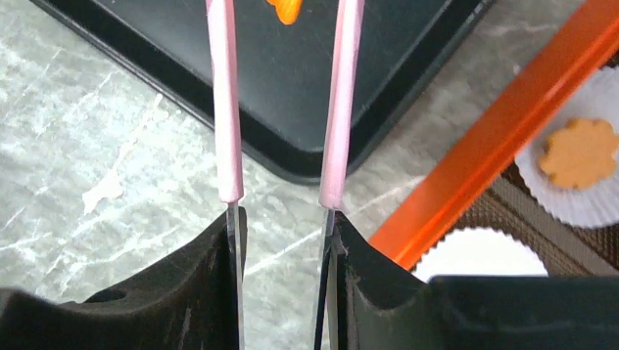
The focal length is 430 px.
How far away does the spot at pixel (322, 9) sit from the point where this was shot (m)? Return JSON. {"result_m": 0.25}
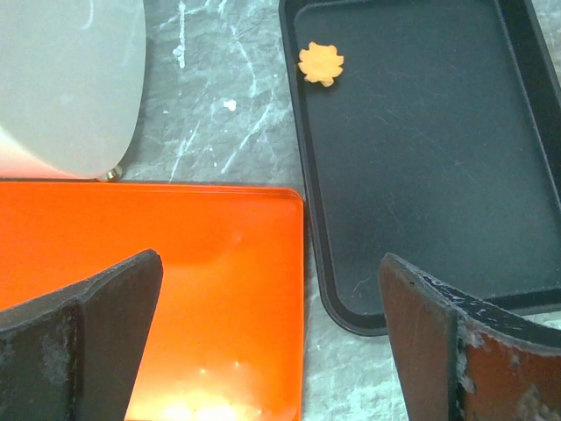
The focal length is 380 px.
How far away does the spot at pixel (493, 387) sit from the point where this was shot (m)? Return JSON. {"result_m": 0.07}
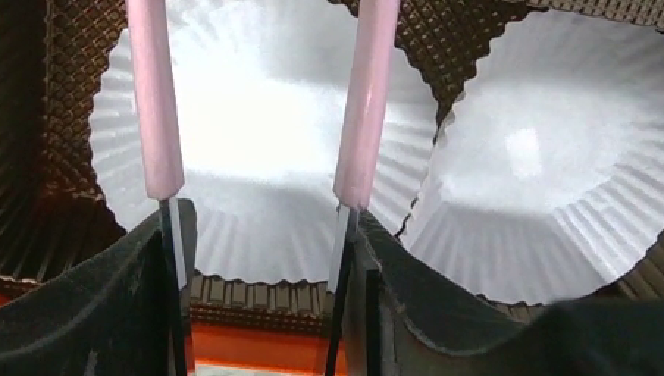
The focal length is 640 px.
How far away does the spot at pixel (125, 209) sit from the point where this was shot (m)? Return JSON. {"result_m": 0.18}
